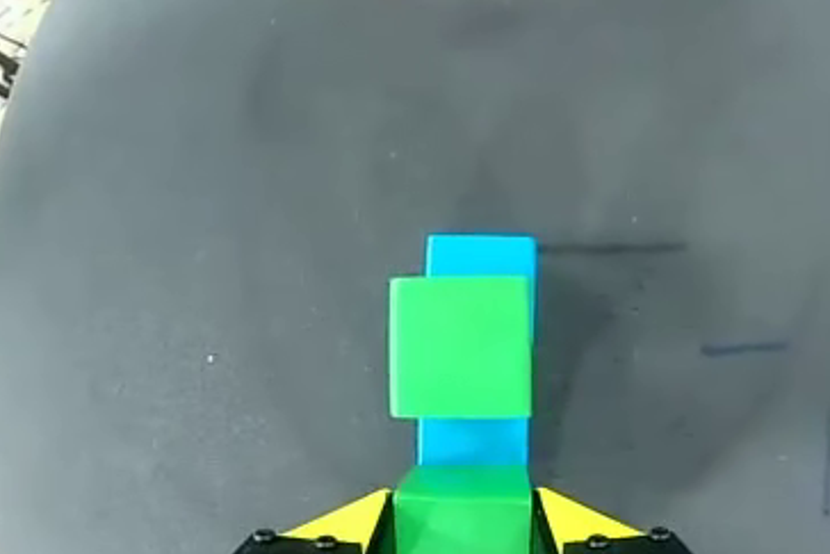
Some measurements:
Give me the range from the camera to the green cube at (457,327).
About 10.0cm
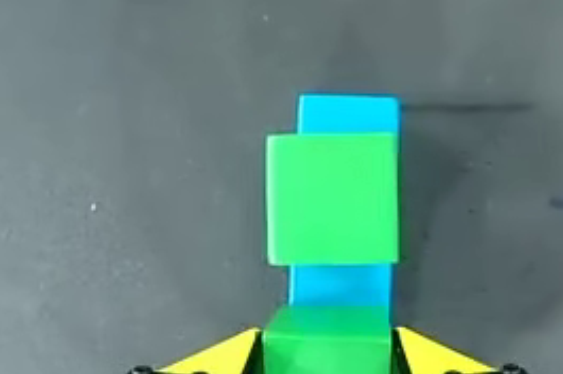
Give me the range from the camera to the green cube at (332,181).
About 10.1cm
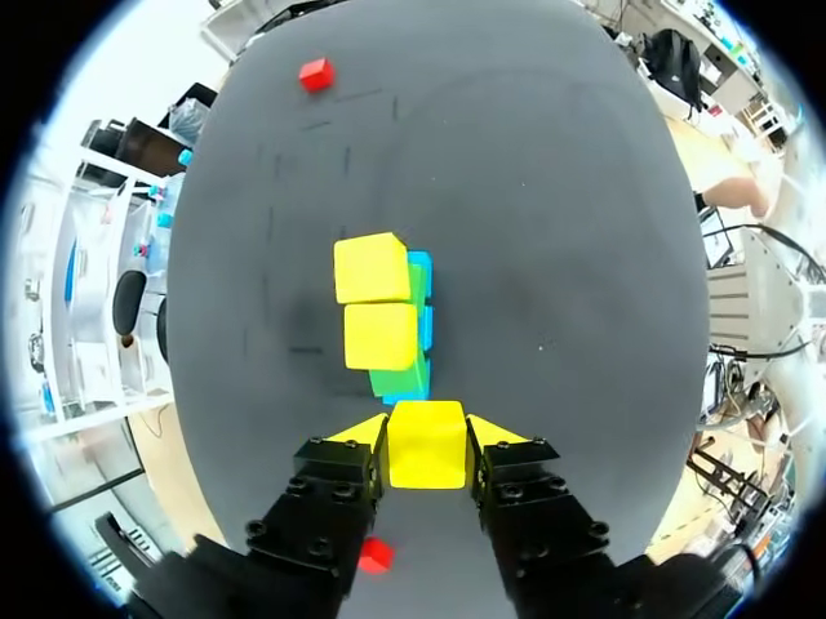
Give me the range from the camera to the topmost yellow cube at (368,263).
About 12.4cm
